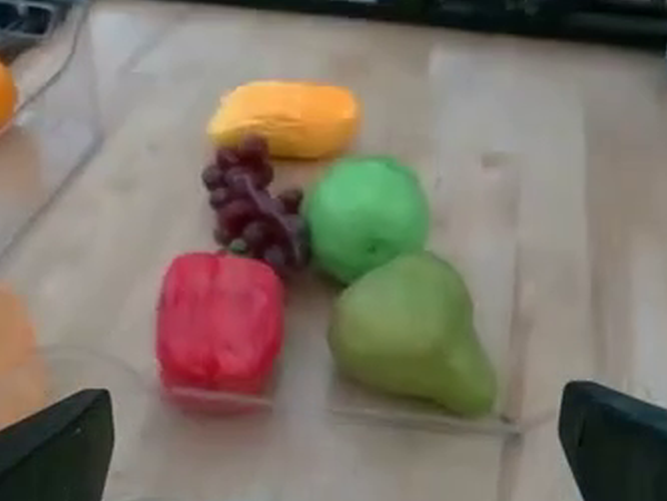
Is it point (371, 135) or point (665, 311) that's closer to the camera? point (665, 311)
Point (93, 85) and point (17, 265): which is further from the camera? point (93, 85)
Which is closer to the camera if you compare point (515, 229) and point (121, 421)? point (121, 421)
